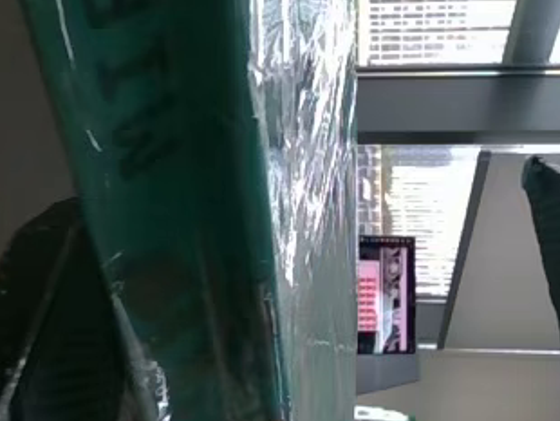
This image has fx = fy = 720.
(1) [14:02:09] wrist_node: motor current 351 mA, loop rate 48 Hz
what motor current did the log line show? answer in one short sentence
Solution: the motor current was 351 mA.
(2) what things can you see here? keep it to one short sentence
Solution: a green thing in shiny clear plastic wrap, a lit screen, windows with blinds, and dark gripper parts at the edges.
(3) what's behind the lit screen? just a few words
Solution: a window with blinds
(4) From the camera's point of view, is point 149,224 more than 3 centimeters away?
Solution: yes
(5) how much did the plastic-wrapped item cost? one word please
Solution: unknown
